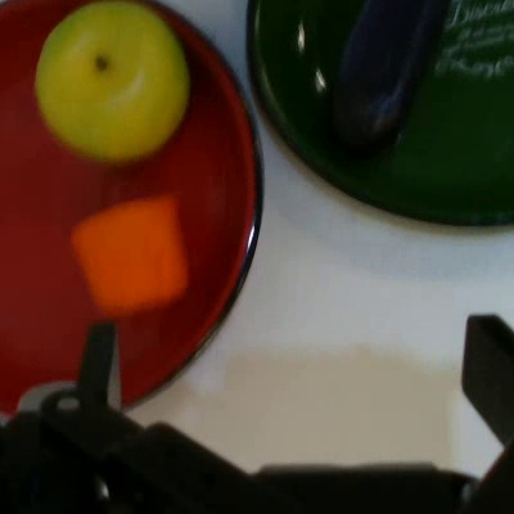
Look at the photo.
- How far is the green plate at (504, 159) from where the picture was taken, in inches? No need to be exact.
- 15 in
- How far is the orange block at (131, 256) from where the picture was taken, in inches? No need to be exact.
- 16 in
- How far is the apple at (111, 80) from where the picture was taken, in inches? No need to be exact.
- 16 in
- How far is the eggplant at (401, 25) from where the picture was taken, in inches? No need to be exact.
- 15 in
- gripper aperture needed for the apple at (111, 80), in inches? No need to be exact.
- 3 in
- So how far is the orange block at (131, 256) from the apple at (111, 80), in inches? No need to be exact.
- 4 in
